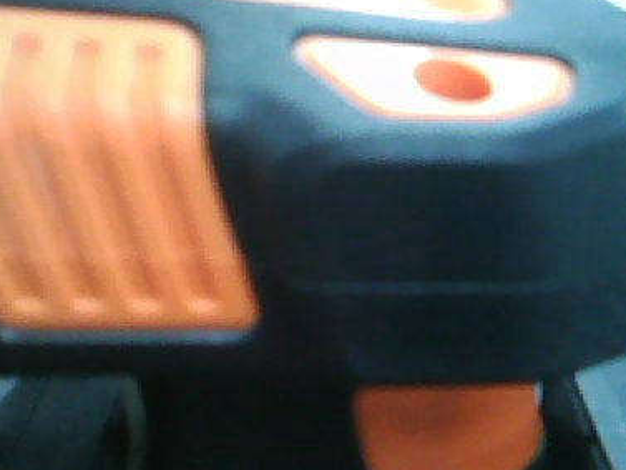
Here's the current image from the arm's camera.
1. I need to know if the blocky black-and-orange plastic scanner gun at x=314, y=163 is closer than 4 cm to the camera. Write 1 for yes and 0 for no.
0
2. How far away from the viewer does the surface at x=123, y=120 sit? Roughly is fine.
That's 6 cm.
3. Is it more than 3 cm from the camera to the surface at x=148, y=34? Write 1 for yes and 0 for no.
1
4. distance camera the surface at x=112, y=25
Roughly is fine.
The depth is 6 cm.
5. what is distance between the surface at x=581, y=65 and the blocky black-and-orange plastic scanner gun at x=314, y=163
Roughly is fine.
Around 2 cm.
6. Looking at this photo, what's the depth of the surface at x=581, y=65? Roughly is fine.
It's roughly 6 cm from the lens.
